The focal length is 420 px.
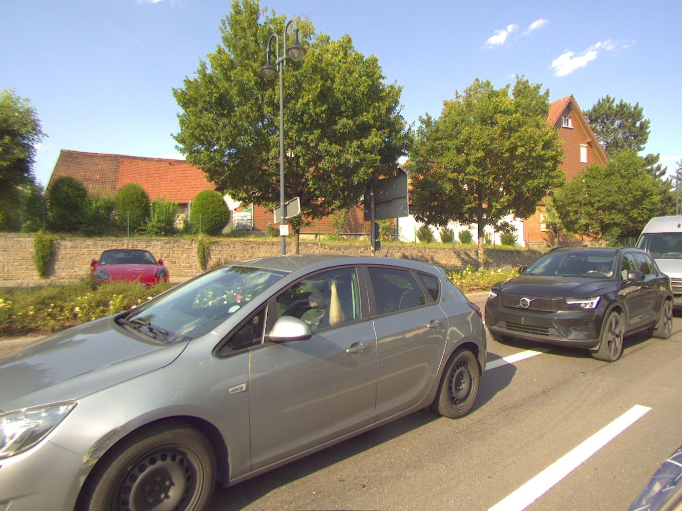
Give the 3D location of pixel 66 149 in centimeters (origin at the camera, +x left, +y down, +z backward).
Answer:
(2569, -957, -3946)

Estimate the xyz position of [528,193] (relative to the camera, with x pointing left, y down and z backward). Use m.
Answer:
(-9.34, -3.00, -21.09)

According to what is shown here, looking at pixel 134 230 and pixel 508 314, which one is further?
pixel 134 230

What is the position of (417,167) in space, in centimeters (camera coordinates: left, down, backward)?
(-333, -369, -1826)

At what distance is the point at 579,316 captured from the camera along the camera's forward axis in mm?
5740

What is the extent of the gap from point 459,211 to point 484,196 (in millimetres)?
1196

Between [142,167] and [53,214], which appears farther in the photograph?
[142,167]

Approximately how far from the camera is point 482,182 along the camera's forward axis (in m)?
17.2

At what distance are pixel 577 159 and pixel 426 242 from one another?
17997 mm

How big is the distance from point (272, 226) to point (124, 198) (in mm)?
8445

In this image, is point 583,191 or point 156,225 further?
point 583,191

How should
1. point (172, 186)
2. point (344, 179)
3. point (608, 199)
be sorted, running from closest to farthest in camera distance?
1. point (344, 179)
2. point (608, 199)
3. point (172, 186)

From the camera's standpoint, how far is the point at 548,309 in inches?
238

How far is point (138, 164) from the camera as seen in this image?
4079 centimetres

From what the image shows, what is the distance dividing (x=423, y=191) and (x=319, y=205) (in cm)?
800

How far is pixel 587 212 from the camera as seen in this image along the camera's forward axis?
933 inches

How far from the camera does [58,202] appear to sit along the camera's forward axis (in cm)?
1966

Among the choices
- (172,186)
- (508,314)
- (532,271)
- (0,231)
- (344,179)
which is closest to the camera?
(508,314)

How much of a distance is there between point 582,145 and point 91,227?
37.7 meters

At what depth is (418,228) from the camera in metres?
30.2

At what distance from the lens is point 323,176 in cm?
1386

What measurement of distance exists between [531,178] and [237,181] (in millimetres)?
11578

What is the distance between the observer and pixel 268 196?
15592mm
